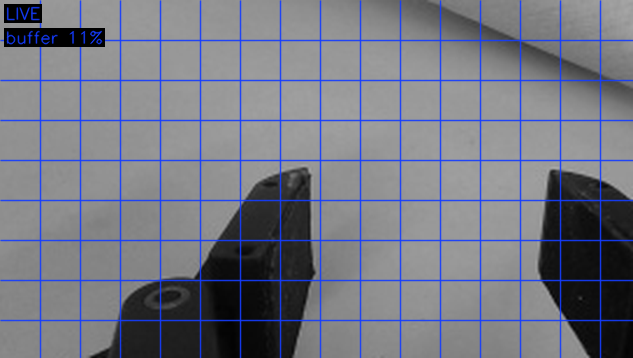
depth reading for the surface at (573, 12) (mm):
164
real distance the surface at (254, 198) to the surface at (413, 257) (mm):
69
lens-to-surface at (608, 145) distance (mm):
175
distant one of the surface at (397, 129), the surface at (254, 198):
surface at (397, 129)
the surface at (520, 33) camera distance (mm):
175
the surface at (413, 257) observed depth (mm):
146
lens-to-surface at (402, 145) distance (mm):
160
